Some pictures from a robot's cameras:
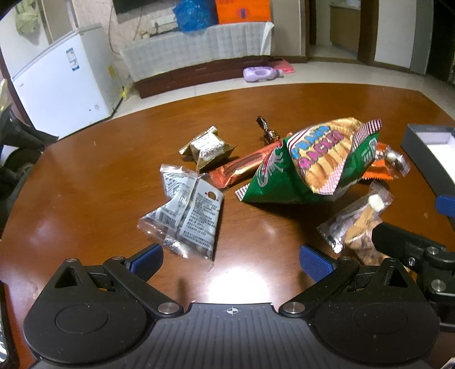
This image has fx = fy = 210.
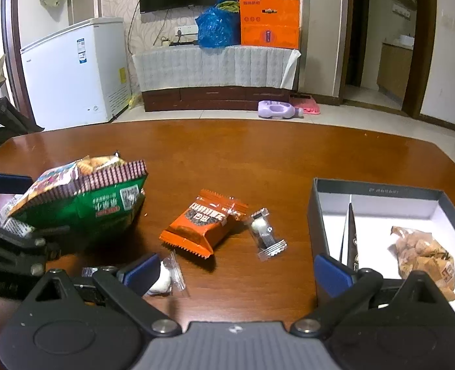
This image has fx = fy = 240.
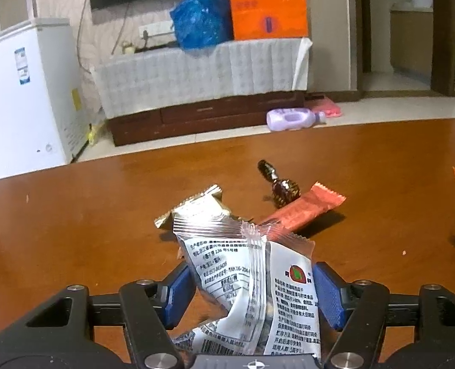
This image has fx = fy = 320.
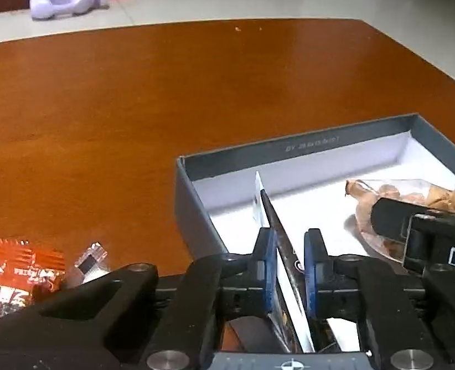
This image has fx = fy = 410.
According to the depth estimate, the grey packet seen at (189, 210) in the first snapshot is 19.7 centimeters from the camera.
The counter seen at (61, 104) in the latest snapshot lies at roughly 29.8 centimeters from the camera.
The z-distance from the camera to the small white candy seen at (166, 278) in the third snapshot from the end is 19.4 centimeters.
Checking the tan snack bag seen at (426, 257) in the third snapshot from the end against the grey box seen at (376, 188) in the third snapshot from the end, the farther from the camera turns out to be the grey box.
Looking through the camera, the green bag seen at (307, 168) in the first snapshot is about 13.8 centimeters away.
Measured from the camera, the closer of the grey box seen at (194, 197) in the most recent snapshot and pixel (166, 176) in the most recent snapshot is the grey box seen at (194, 197) in the most recent snapshot.
